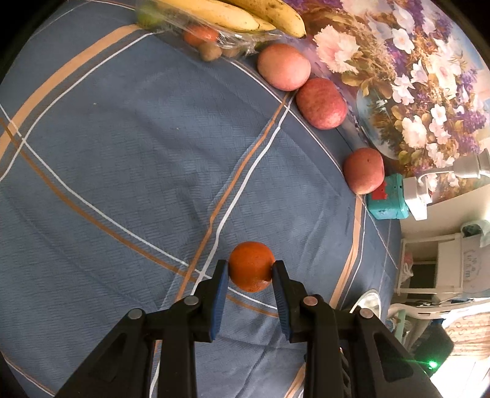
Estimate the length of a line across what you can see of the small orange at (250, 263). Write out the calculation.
True span ≈ 3.5 cm
Endpoints: (246, 291), (255, 241)
Span in the image = √((255 − 246)² + (291 − 241)²) = 51 px
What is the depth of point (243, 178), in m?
0.169
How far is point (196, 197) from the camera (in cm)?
14.3
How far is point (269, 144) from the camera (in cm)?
18.8
